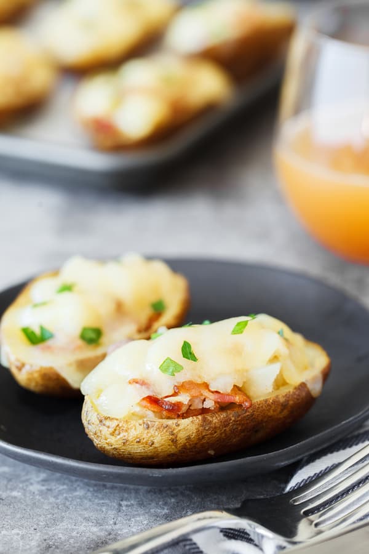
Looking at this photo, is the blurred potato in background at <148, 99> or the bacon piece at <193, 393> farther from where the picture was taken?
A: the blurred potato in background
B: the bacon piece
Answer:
A
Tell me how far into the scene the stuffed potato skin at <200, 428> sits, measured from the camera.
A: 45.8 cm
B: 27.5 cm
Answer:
A
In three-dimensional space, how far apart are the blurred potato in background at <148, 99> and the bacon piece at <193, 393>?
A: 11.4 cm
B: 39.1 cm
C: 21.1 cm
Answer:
B
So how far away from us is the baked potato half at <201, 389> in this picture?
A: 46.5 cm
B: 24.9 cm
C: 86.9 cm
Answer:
A
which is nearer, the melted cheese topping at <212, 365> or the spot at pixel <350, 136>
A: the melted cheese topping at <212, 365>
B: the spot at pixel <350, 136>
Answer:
A
